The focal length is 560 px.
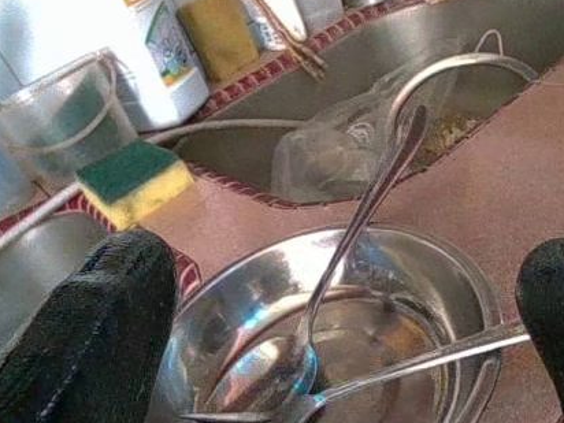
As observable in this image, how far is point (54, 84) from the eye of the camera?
1.597ft

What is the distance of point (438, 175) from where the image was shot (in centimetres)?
30.9

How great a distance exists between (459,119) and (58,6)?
0.433 meters

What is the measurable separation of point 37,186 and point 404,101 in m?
0.382

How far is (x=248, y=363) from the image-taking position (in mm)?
242

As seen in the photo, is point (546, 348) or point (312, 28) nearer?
point (546, 348)

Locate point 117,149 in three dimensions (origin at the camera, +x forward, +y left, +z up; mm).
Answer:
(493, 144, 54)

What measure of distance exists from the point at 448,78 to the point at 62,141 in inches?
15.48

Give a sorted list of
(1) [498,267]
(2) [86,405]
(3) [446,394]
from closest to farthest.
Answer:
(2) [86,405] → (3) [446,394] → (1) [498,267]

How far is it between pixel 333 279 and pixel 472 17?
1.612 ft

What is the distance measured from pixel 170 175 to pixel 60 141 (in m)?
0.128

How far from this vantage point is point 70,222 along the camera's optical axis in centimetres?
50.6

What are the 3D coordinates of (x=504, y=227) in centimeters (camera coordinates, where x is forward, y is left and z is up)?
(25.2, -10.3, -0.7)

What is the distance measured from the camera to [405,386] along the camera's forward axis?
201 millimetres

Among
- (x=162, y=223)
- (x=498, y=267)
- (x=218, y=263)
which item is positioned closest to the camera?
(x=498, y=267)

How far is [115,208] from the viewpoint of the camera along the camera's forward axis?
0.410 meters

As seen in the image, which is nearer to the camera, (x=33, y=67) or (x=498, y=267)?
(x=498, y=267)

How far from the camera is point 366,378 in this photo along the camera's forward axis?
20.6 centimetres

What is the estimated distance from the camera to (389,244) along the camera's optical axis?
9.46 inches

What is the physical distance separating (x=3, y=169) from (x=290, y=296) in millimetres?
375

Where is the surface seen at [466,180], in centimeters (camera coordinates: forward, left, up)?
(29.5, -9.9, 1.7)

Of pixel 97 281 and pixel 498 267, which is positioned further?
pixel 498 267

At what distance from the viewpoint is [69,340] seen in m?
0.068
